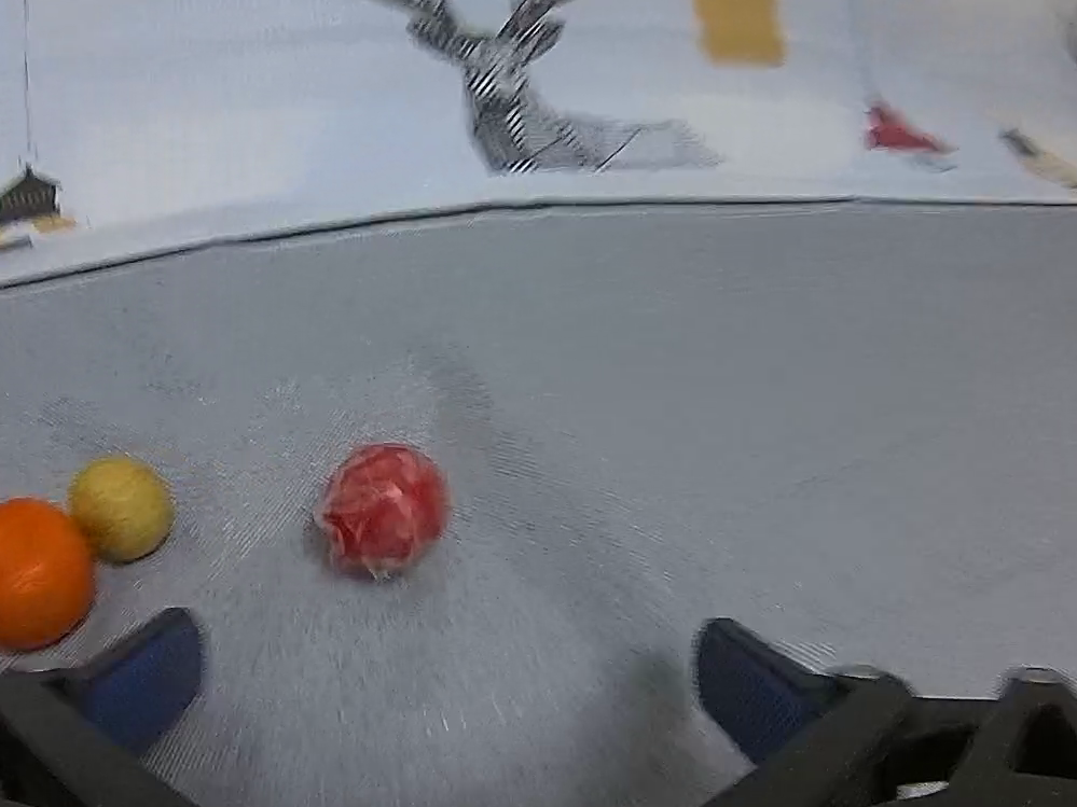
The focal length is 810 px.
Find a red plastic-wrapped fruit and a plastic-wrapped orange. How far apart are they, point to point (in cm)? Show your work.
Red plastic-wrapped fruit: pixel (382, 516), depth ≈ 18.2 cm
Plastic-wrapped orange: pixel (23, 584), depth ≈ 16.3 cm
Difference across the image ≈ 8.3 cm
Depth difference = 18.2 - 16.3 = 1.9 cm
Distance = √(difference across the image² + depth difference²) = √(8.3² + 1.9²) = 8.5 cm
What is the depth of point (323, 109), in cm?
35.5
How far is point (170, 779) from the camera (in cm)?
14.7
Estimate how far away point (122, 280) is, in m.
0.277
